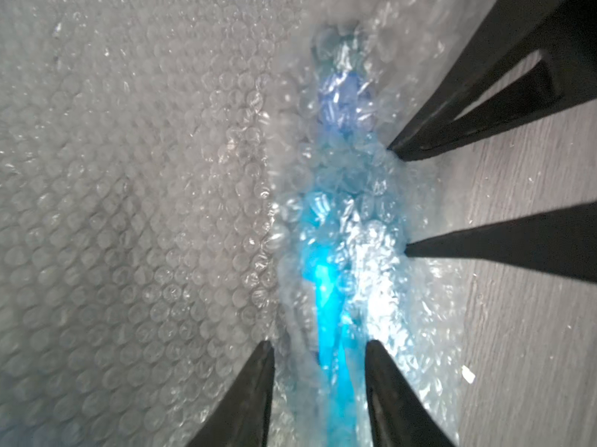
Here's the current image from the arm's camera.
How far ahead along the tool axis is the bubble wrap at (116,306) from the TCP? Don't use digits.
Four centimetres
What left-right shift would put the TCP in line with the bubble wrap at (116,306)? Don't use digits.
Left by eleven centimetres
